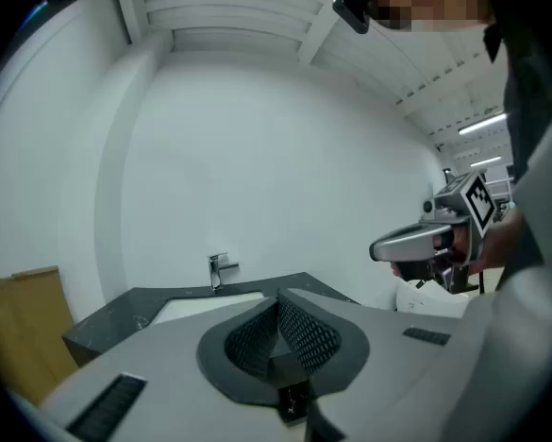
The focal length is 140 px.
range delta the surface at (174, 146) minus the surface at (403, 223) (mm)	-502
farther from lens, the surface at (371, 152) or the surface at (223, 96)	surface at (371, 152)
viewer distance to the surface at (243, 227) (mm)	756
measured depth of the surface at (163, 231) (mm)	616
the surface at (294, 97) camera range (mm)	906
